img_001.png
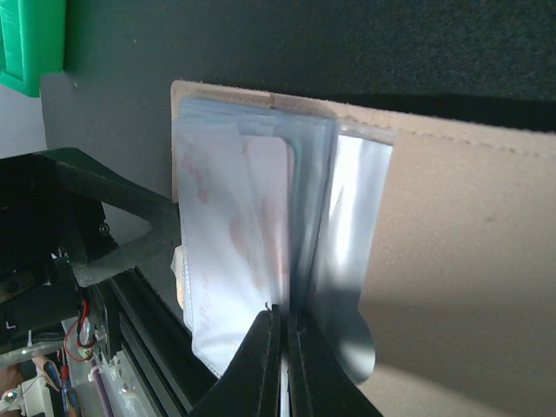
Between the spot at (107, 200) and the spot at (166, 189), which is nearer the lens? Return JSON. {"result": "spot at (107, 200)"}
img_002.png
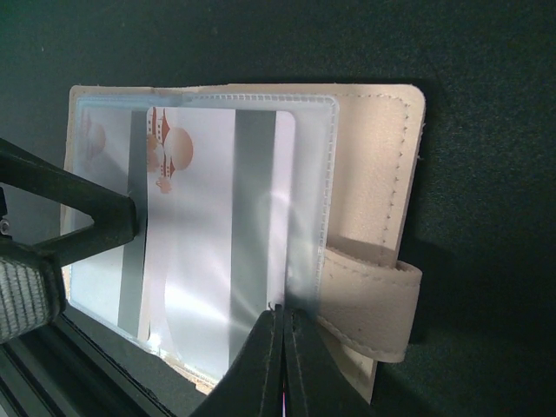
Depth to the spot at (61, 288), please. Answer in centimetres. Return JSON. {"result_cm": 7.6}
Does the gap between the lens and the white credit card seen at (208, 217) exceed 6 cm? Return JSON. {"result": true}
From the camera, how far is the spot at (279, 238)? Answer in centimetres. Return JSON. {"result_cm": 9.0}
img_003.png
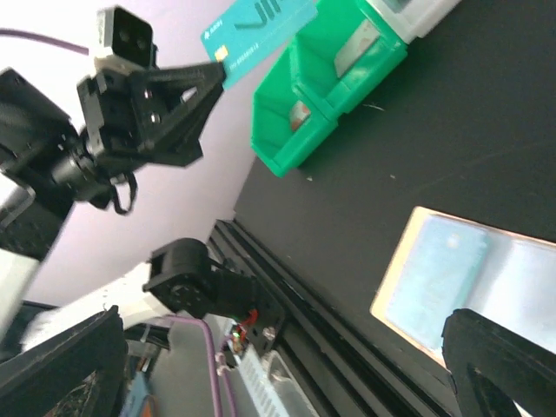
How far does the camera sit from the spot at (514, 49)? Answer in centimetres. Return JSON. {"result_cm": 27.6}
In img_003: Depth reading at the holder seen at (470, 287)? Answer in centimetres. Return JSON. {"result_cm": 23.2}
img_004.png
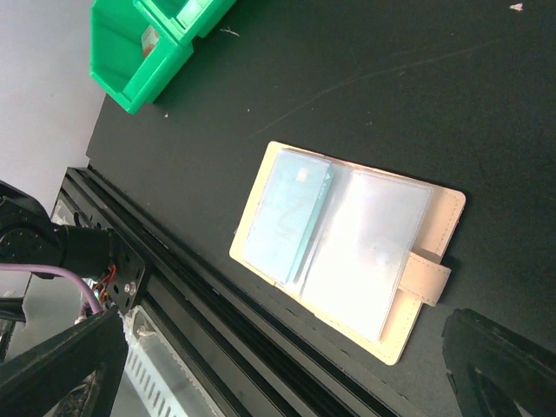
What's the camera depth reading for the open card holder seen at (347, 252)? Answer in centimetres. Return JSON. {"result_cm": 21.4}
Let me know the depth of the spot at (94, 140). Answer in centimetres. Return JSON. {"result_cm": 59.2}
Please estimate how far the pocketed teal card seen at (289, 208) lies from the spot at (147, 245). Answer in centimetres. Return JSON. {"result_cm": 21.4}
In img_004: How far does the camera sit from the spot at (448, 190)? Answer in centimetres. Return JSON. {"result_cm": 18.6}
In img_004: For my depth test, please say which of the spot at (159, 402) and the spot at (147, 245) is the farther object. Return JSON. {"result": "spot at (147, 245)"}
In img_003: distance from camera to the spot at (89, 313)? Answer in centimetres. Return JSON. {"result_cm": 42.5}
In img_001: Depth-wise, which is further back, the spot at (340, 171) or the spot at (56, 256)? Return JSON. {"result": "spot at (56, 256)"}
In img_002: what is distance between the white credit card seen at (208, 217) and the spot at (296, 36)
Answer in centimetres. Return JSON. {"result_cm": 5.9}
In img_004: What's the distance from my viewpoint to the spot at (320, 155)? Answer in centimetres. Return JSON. {"result_cm": 25.4}
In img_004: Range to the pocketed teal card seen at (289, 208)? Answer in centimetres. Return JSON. {"result_cm": 25.4}
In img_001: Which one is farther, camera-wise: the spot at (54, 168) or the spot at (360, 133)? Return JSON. {"result": "spot at (54, 168)"}
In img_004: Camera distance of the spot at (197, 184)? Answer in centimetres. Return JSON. {"result_cm": 35.5}
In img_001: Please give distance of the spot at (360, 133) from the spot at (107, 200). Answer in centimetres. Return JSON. {"result_cm": 10.9}
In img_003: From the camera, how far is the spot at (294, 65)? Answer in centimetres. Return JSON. {"result_cm": 46.3}
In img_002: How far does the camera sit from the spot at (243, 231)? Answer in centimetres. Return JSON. {"result_cm": 9.7}
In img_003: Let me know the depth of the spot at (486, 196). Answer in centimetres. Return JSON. {"result_cm": 25.4}
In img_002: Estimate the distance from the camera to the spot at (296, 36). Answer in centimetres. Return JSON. {"result_cm": 9.8}
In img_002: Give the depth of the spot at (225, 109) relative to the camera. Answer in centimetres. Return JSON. {"result_cm": 10.0}
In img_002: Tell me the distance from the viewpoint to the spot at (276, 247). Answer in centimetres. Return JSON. {"result_cm": 9.1}
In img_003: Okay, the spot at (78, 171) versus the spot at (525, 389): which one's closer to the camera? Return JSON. {"result": "spot at (525, 389)"}
